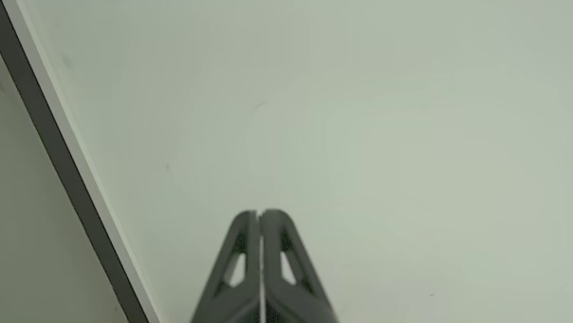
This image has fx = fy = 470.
Q: Which one is more in the foreground, the point at (x=488, y=100) or the point at (x=386, y=321)?
(A) the point at (x=386, y=321)
(B) the point at (x=488, y=100)
A: B
Q: Find the depth of the point at (x=446, y=215).
(A) 424 millimetres
(B) 135 millimetres
(C) 240 millimetres
(D) 751 millimetres
A: D
Q: Compute the depth of the point at (x=8, y=245) in camera coordinates.
(A) 353 millimetres
(B) 201 millimetres
(C) 622 millimetres
(D) 1094 millimetres
A: C
Q: In the actual world, the point at (x=386, y=321) is how far from the point at (x=95, y=215)?
(A) 1084 millimetres
(B) 559 millimetres
(C) 288 millimetres
A: B
Q: what depth is the point at (x=95, y=215) at
(A) 505 millimetres
(B) 784 millimetres
A: B
